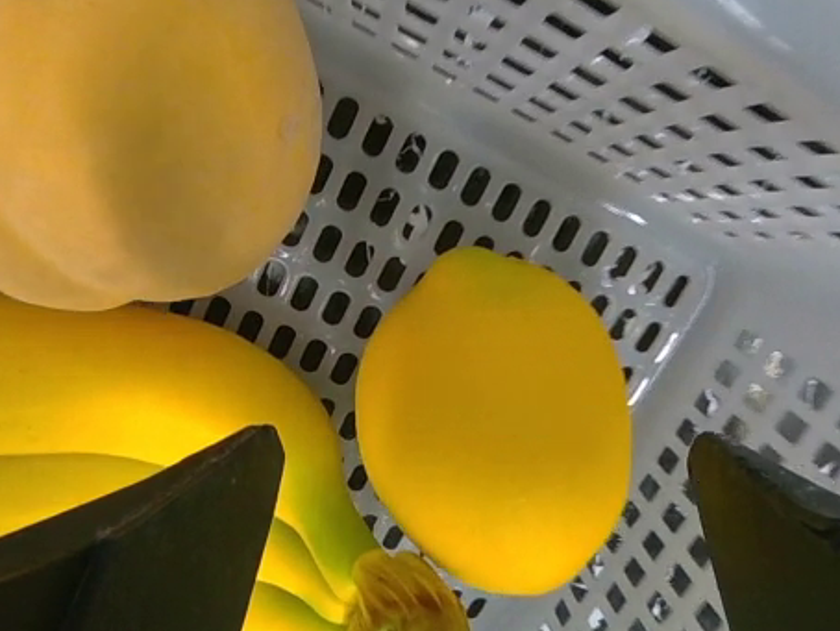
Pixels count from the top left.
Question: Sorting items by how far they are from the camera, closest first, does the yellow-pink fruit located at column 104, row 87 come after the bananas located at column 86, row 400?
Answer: no

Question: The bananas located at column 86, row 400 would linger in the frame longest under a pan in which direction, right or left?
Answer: left

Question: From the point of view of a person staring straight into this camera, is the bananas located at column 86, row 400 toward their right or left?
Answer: right

